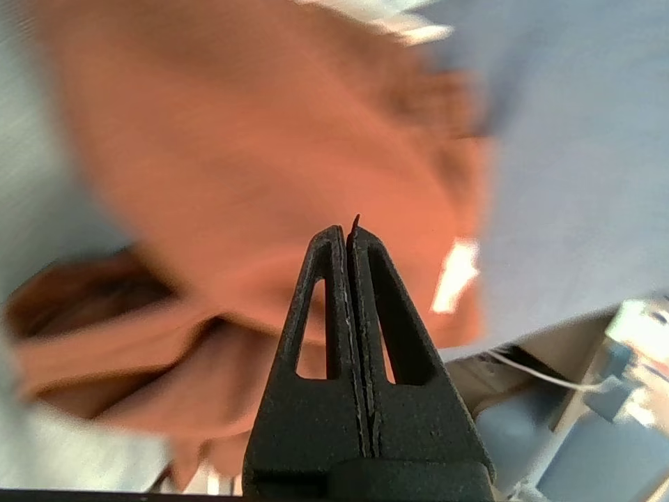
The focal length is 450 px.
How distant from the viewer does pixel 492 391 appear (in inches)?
52.66

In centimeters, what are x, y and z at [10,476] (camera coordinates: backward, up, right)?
(-18.5, -9.9, -14.3)

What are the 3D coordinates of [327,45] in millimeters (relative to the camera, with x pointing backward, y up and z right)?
(-211, 96, -4)

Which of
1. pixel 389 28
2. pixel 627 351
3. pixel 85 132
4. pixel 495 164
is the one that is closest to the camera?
pixel 85 132

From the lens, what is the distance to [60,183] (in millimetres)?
162

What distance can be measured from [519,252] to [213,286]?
356 millimetres

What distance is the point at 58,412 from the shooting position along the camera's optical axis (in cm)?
18.6

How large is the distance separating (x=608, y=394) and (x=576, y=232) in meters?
0.829

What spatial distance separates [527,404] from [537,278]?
920mm

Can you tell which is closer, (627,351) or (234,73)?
(234,73)

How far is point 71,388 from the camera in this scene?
0.184 metres

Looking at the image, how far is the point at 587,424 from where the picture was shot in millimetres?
1410

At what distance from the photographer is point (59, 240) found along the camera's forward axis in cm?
17.1

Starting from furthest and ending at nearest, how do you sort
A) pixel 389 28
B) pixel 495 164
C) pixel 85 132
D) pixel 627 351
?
pixel 627 351 > pixel 495 164 > pixel 389 28 > pixel 85 132

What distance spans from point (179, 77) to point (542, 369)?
1.319 metres

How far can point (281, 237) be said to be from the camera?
0.702 ft

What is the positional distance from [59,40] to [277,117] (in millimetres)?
89

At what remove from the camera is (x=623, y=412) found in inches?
45.15

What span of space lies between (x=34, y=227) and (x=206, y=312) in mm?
76

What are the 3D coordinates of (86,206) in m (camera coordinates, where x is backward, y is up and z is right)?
(-0.172, 0.018, -0.099)

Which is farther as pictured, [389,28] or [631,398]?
[631,398]

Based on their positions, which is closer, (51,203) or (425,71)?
(51,203)

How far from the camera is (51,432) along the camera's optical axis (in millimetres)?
201
